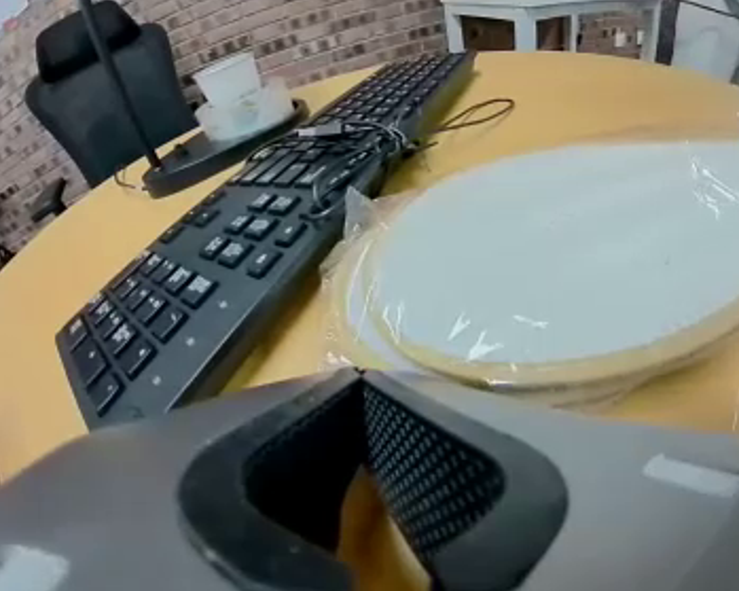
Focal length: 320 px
<question>Distance of the spot at pixel 255,9 from the lens?</question>
<answer>About 35.3 in</answer>
<question>So how far is the spot at pixel 255,9 from the spot at pixel 602,109?</question>
<answer>About 54.0 in</answer>
<question>Depth of the spot at pixel 253,3 from the viewer?</question>
<answer>About 34.5 in</answer>
<question>Which one's nearer, the spot at pixel 602,109 or the spot at pixel 464,9?</question>
<answer>The spot at pixel 602,109</answer>
<question>Which of these two is further from the camera: the spot at pixel 524,106, the spot at pixel 236,342?</question>
<answer>The spot at pixel 524,106</answer>
